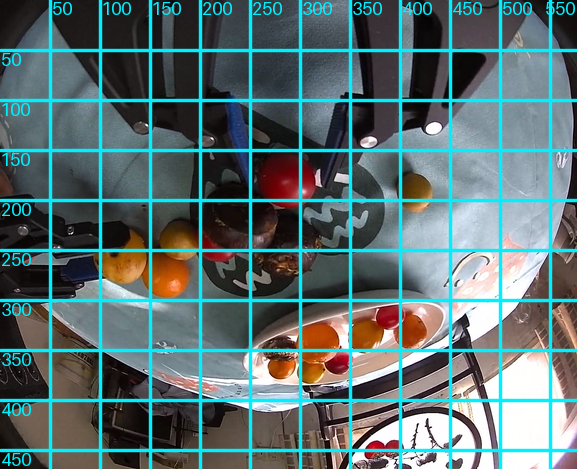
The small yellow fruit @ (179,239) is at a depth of 13 cm.
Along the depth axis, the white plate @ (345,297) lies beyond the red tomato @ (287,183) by 7 cm.
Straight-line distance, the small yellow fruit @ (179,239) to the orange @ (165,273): 3 cm.
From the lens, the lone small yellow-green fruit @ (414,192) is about 12 cm away.
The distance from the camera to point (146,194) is 13 cm.
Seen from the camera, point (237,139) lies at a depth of 8 cm.
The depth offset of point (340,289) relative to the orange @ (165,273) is 6 cm.
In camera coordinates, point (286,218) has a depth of 14 cm.
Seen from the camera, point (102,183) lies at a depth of 11 cm.
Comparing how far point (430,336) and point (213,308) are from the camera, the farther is point (430,336).
